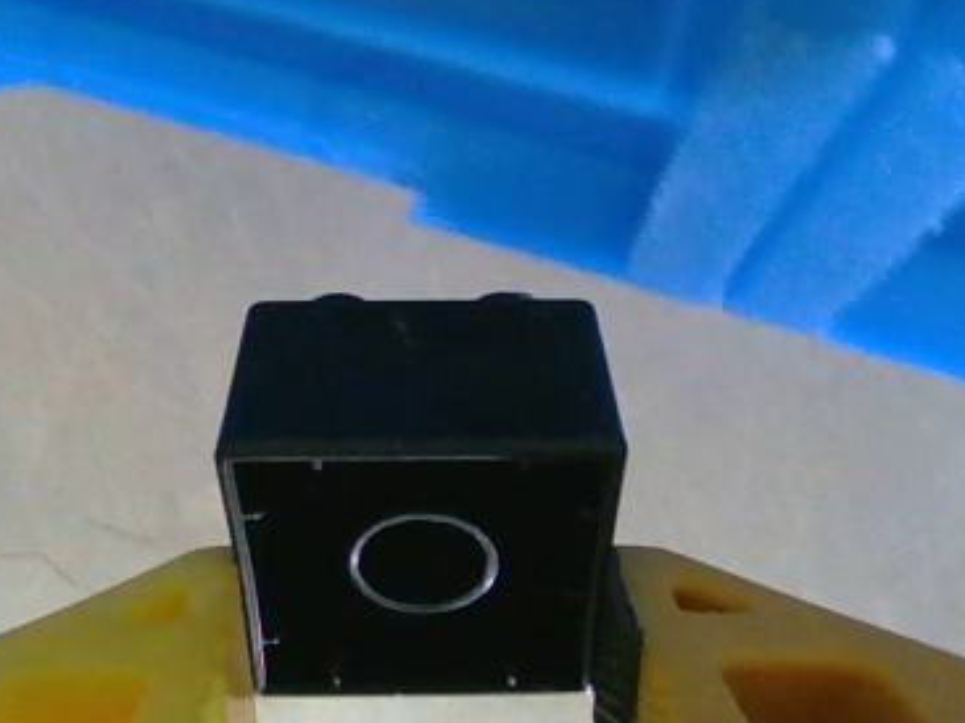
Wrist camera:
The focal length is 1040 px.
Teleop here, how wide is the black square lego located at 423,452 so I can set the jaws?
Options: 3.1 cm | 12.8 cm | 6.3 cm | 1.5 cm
3.1 cm
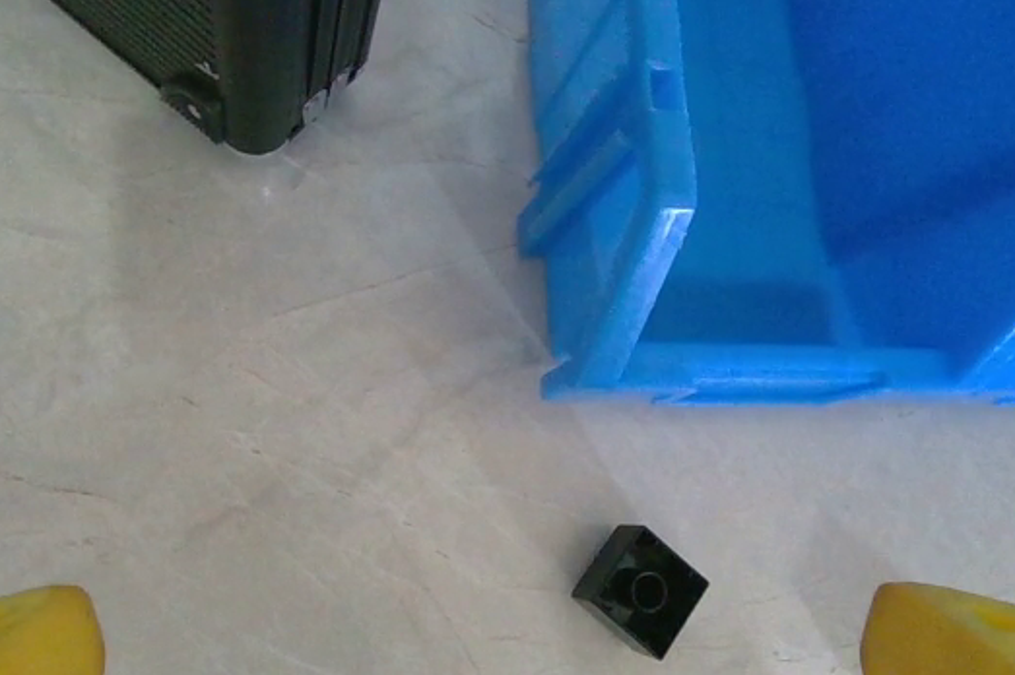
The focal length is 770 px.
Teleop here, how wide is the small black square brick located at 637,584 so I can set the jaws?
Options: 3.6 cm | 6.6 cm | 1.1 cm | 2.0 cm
3.6 cm
